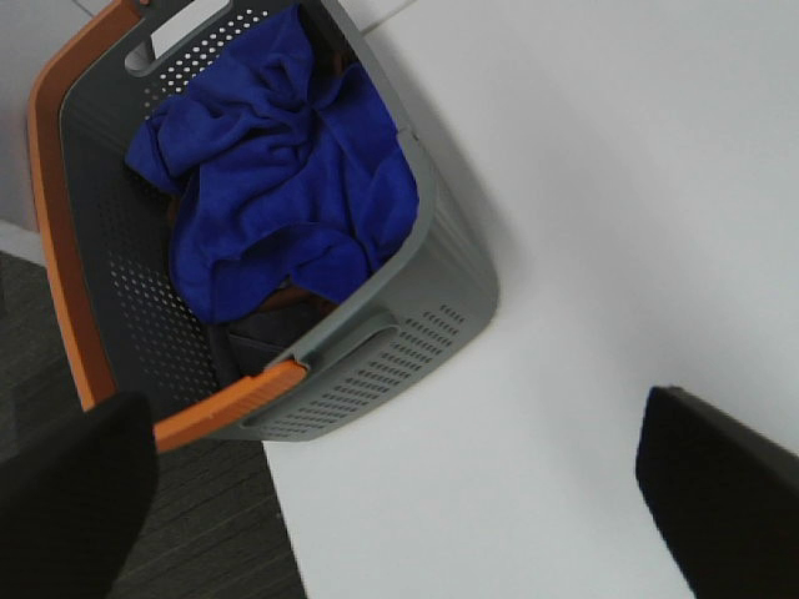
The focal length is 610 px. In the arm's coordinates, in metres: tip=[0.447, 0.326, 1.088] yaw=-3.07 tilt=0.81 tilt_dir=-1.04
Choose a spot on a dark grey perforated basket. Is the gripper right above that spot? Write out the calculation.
Dark grey perforated basket: at (431, 298)
Where the gripper would land: (600, 480)
Offset right in the image ≈ -0.078 m
Offset up in the image ≈ 0.104 m
Image right, in the arm's axes = (cos(yaw), sin(yaw)) = (cos(-3.07), sin(-3.07)) = (-0.997, -0.072)
Image up, in the arm's axes = (-sin(yaw), cos(yaw)) = (0.072, -0.997)
Move = offset right * image right + offset up * image up = -0.078 * (-0.997, -0.072) + 0.104 * (0.072, -0.997) = (0.085, -0.098) m
Goal = tip + move = (0.447, 0.326) + (0.085, -0.098) = (0.532, 0.228) m
Length of the move = sqrt(0.085^2 + (-0.098)^2) = 0.130 m
Lined up (within 0.02 m)? 0.130 >= 0.02, so no
